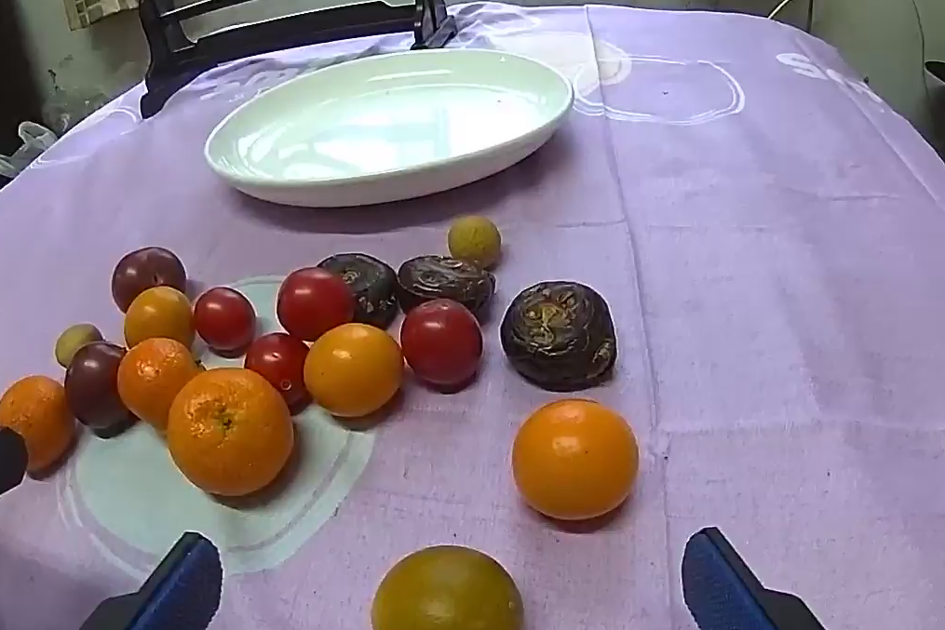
Query: If the small orange fruit seen at [231, 431] and the red cherry tomato seen at [438, 334] traded places in a tray, with the small orange fruit seen at [231, 431] moving to where the red cherry tomato seen at [438, 334] is, which way in the image would the small orange fruit seen at [231, 431] move, right or left?
Result: Right.
Query: For a narrow frame that holds only half the photo, right or left, which half should go in so the small orange fruit seen at [231, 431] is included?
Result: Left.
